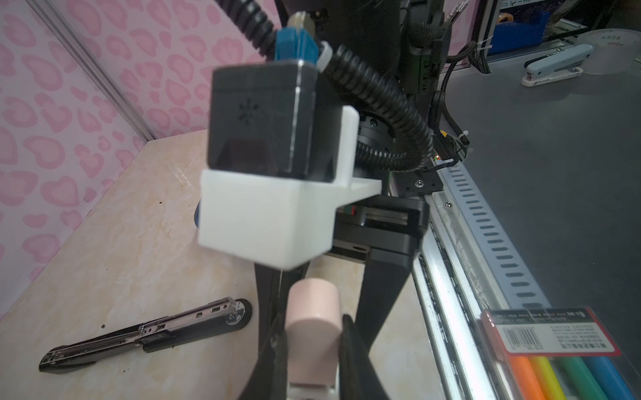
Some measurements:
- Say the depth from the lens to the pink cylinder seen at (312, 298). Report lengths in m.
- I'd estimate 0.083 m.
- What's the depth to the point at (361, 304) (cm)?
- 11.2 cm or so.
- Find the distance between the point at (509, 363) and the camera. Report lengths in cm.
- The depth is 21.1 cm.
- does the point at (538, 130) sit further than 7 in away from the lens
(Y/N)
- Y
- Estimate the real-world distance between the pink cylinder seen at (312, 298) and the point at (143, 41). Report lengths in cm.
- My estimate is 80.3 cm.
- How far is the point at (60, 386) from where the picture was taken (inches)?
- I'd say 12.0 in.
